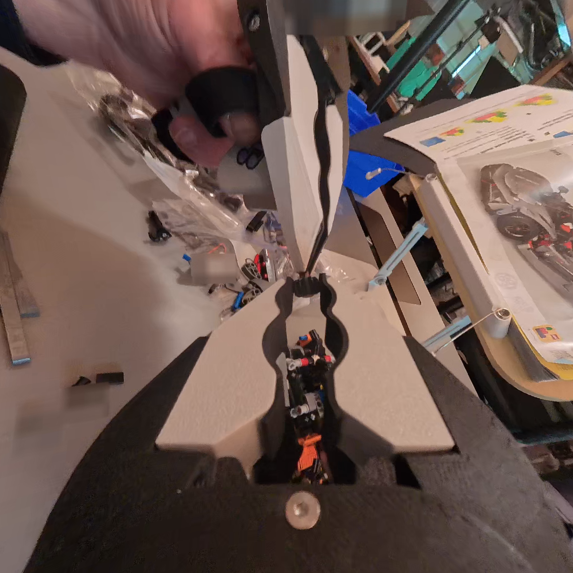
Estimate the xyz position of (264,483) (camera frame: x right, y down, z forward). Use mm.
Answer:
(-17, 161, 226)

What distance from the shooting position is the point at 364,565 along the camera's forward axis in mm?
39

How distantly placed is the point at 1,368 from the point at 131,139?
0.24 metres

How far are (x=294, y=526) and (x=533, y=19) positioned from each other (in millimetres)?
7618

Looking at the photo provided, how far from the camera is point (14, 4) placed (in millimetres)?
172

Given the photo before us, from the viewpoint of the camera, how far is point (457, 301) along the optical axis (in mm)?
1892

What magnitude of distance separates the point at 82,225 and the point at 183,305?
10.3cm

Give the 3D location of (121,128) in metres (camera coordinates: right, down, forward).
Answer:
(-0.159, -0.151, 0.313)

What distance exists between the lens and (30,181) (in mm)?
259

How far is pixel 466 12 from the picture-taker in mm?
4874

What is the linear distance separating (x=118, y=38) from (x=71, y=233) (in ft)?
0.48

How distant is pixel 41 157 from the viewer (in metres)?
0.28

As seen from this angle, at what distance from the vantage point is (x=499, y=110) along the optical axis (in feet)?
1.50

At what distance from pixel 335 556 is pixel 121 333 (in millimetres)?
234

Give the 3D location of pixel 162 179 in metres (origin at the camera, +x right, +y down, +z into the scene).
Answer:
(-0.123, -0.104, 0.314)

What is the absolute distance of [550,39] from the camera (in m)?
4.94

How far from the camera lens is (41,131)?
291 mm
